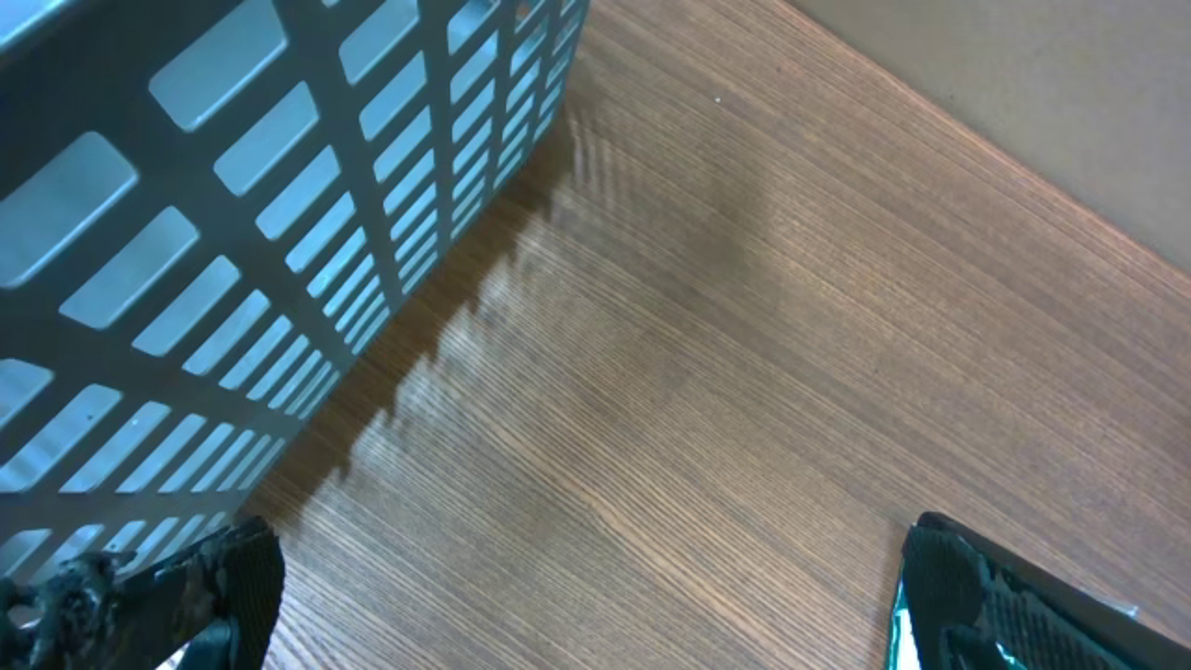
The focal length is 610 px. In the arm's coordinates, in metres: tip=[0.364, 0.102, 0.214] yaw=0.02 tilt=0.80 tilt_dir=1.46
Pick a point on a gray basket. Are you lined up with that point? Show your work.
Gray basket: at (263, 147)
Going straight down, the gripper lands at: (538, 545)
Error right in the image ≈ -0.067 m
Error up in the image ≈ 0.077 m
Image right, in the arm's axes = (cos(yaw), sin(yaw)) = (cos(0.02), sin(0.02)) = (1.000, 0.020)
Image up, in the arm's axes = (-sin(yaw), cos(yaw)) = (-0.020, 1.000)
Move = error right · image right + error up · image up = -0.067 · (1.000, 0.020) + 0.077 · (-0.020, 1.000) = (-0.069, 0.076) m
New position = tip + move = (0.364, 0.102) + (-0.069, 0.076) = (0.295, 0.178) m
Length of the move = √((-0.069)² + 0.076²) = 0.103 m
Lined up (within 0.02 m)? 0.103 ≥ 0.02, so no
